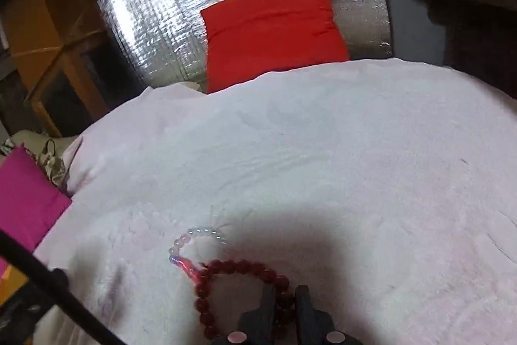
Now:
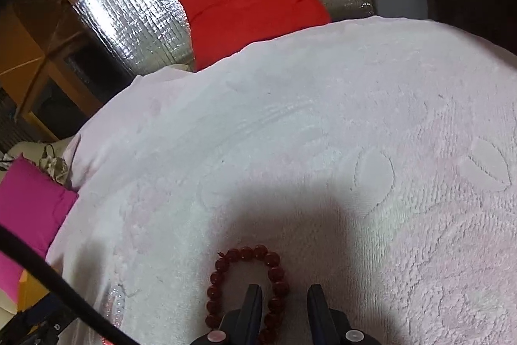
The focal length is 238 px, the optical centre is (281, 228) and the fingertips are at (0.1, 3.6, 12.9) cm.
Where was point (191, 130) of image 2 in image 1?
[195, 160]
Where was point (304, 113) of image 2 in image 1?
[319, 164]
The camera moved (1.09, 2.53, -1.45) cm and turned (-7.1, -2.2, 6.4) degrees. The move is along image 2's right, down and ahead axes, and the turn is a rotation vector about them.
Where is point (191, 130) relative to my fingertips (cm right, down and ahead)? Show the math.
Same point in image 1: (195, 160)
Lens distortion: too large to triangulate
Depth: about 27.3 cm
Right of the camera: about -11.7 cm
Down from the camera: about -12.7 cm
Offset = (right, down, depth) - fingertips = (-11.7, -12.7, 27.3) - (0.1, 3.6, 12.9) = (-11.8, -16.3, 14.4) cm
Would closing now pinch that exact spot? no
